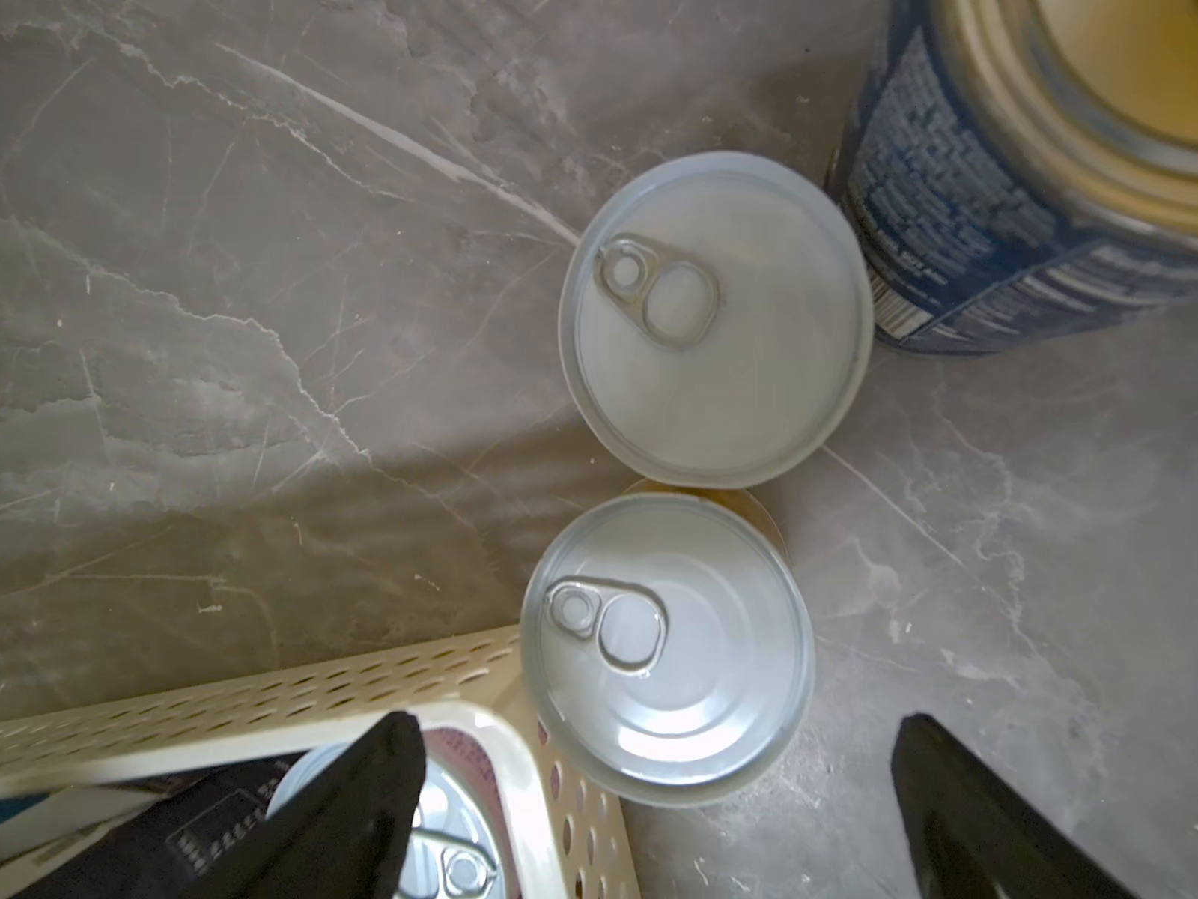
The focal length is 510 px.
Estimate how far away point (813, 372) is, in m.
0.121
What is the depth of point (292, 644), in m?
0.219
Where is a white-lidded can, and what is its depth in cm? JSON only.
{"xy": [666, 628], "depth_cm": 13.1}
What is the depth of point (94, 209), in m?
0.226
